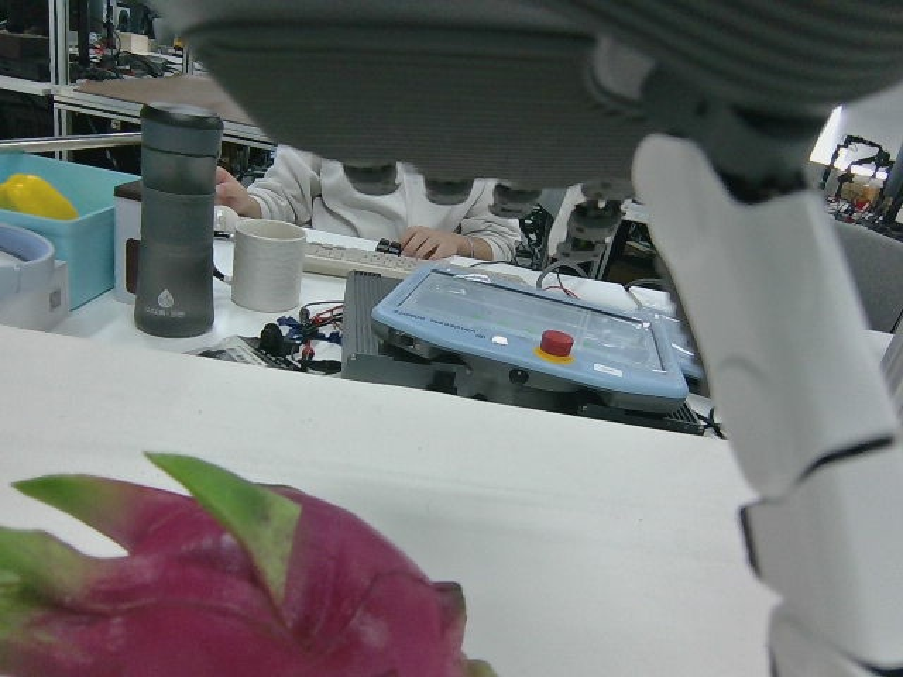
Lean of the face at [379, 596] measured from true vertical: 65°
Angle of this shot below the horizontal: 23°
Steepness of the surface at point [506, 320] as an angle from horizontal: 2°
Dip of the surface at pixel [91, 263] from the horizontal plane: 84°
